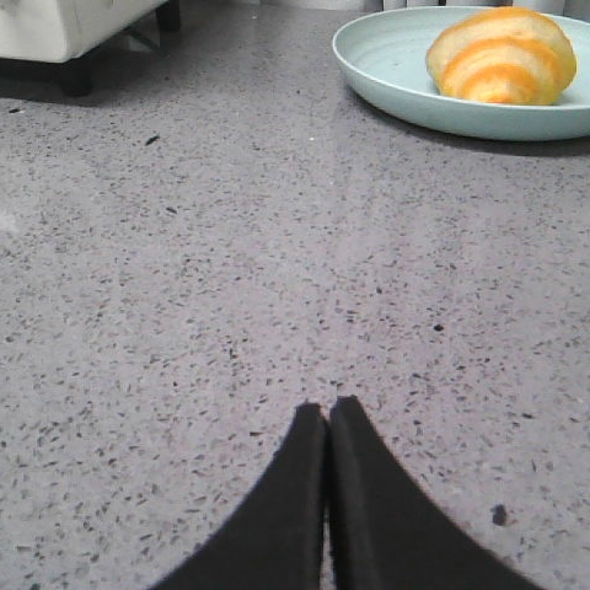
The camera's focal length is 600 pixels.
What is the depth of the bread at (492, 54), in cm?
33.7
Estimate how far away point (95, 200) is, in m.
0.266
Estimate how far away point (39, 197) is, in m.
0.267
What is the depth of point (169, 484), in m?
0.156
